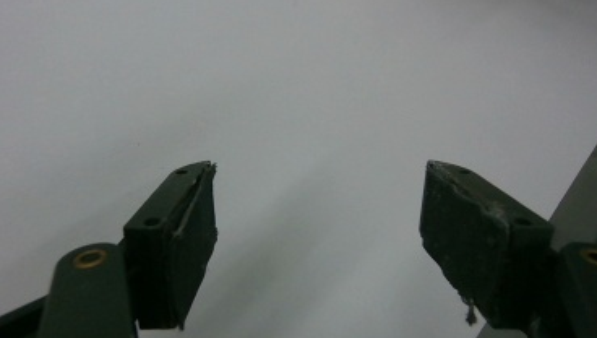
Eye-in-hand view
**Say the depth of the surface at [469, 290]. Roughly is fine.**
Approx. 8 centimetres

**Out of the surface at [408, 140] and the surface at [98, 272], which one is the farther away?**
The surface at [408, 140]

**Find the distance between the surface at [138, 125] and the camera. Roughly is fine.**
Approx. 16 centimetres

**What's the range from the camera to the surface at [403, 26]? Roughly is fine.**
Approx. 25 centimetres

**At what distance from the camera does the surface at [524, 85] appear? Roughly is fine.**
Approx. 24 centimetres

